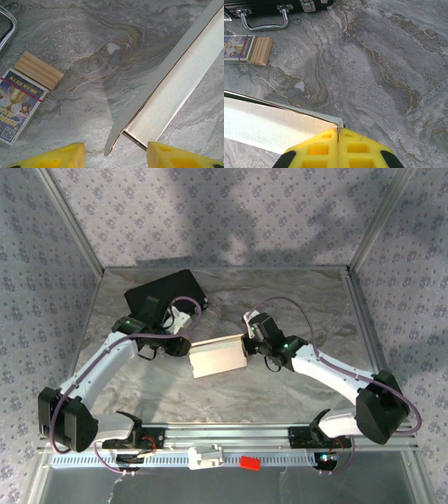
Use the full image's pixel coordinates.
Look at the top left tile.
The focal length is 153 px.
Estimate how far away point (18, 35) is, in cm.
22.4
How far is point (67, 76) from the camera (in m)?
0.236
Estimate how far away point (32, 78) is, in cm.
21.2
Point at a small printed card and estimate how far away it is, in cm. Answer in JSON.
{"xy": [12, 104], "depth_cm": 20.3}
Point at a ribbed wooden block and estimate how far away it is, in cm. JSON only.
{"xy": [39, 70], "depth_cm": 21.4}
